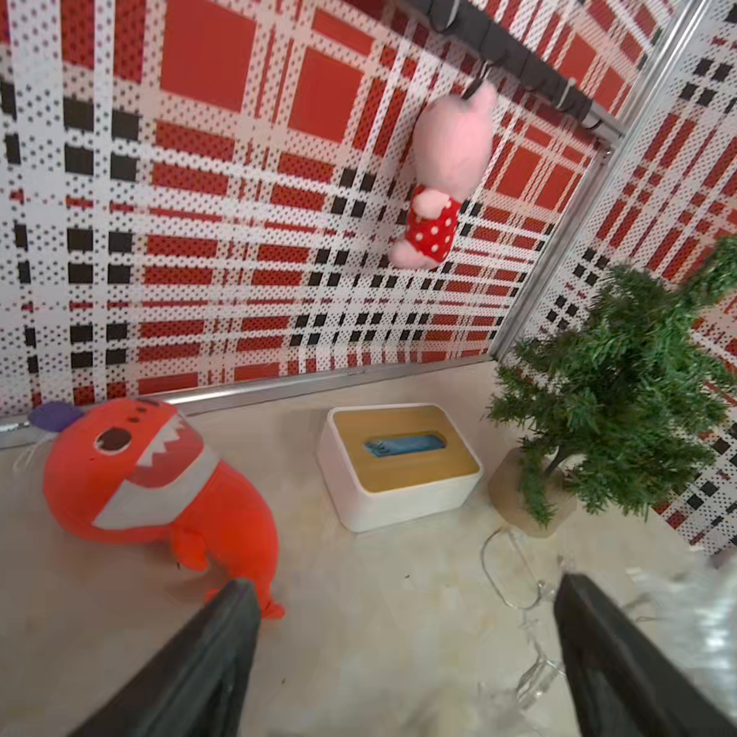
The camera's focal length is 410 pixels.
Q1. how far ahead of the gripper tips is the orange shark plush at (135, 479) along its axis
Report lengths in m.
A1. 0.179 m

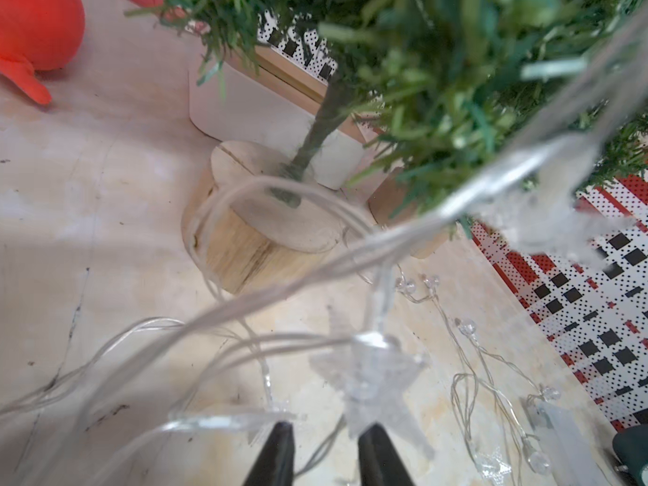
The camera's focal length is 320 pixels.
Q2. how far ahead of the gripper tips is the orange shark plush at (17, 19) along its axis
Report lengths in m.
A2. 0.152 m

